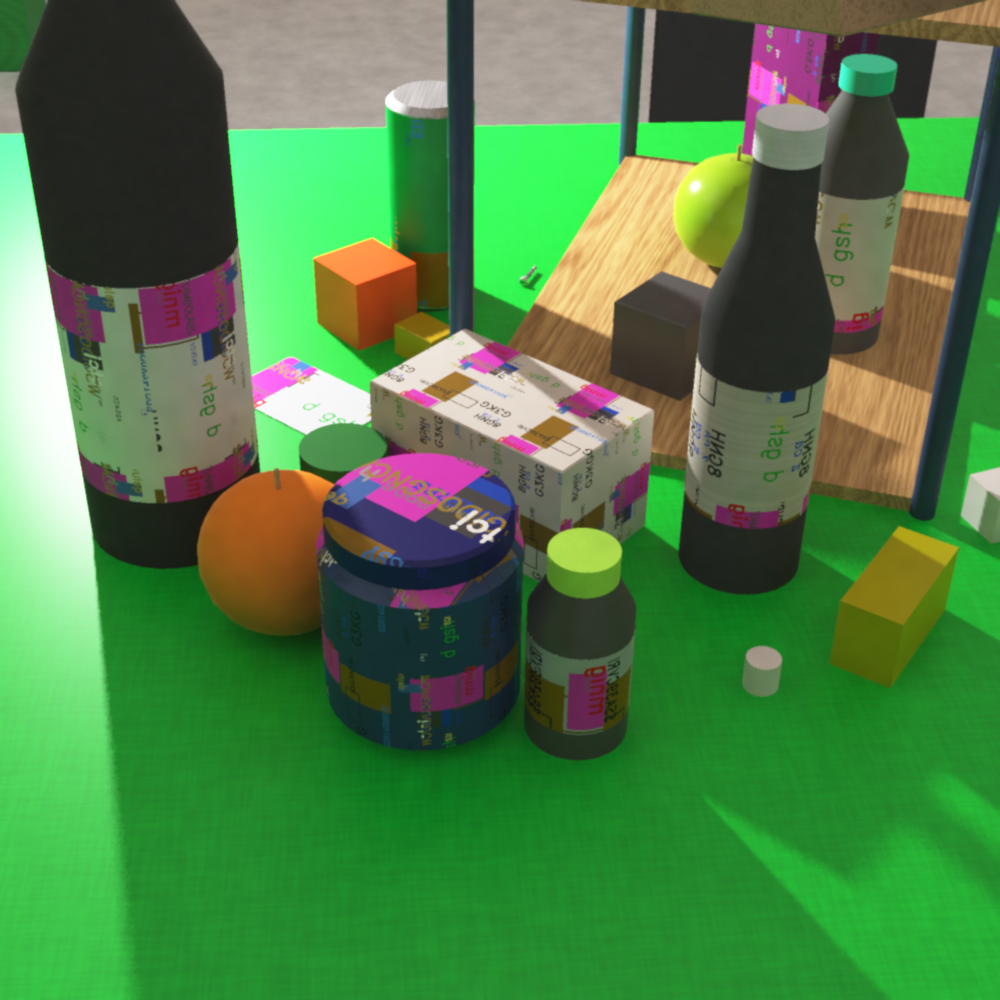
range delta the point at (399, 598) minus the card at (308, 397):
-0.284 meters
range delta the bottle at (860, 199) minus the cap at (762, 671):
0.184 meters
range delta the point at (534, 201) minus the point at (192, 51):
0.470 meters
